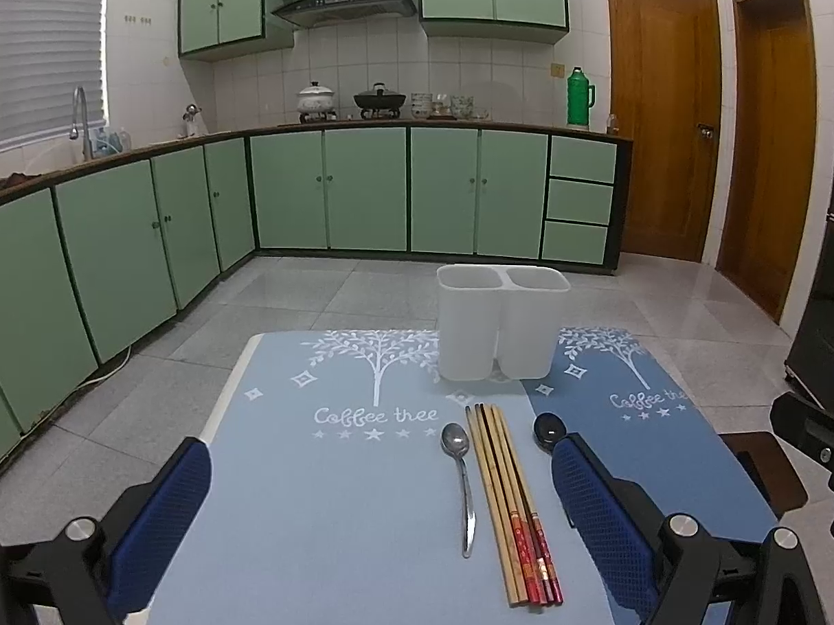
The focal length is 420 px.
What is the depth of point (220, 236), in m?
2.10
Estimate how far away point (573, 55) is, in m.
2.09
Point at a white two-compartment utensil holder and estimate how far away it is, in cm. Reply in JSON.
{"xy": [502, 312], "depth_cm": 46.2}
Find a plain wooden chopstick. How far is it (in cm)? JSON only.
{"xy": [471, 415], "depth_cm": 44.6}
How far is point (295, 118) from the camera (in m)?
2.64
